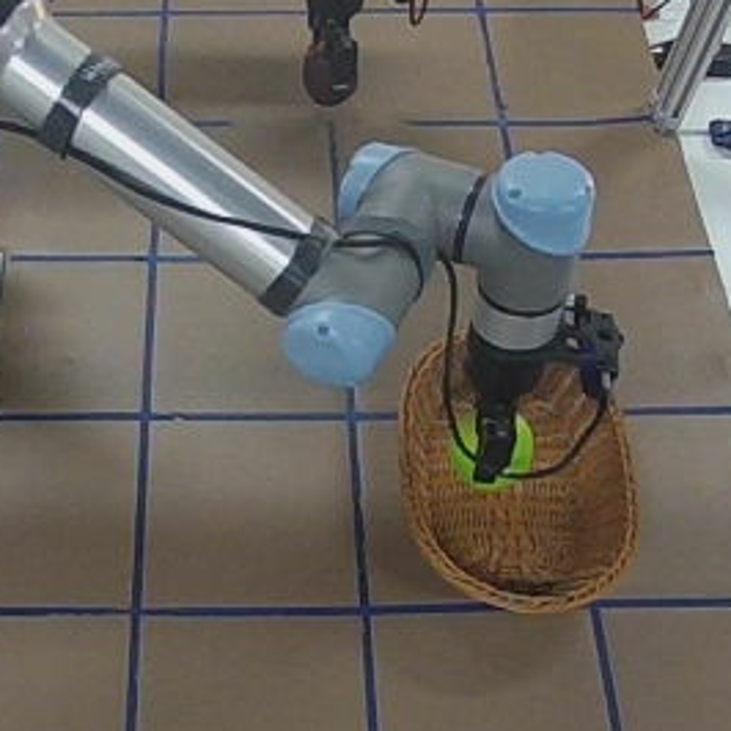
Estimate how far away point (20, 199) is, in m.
1.350
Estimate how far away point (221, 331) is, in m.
1.247
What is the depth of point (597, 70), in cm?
147.3
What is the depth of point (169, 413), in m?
1.186
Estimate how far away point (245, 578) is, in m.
1.085
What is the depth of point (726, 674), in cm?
102.5
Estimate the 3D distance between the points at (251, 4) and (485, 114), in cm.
41.1
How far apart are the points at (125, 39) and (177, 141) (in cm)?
89.2
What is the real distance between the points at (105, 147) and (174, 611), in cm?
51.3
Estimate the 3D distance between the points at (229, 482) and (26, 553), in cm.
23.7
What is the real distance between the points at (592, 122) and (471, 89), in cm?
17.5
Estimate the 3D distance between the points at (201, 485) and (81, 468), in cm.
13.9
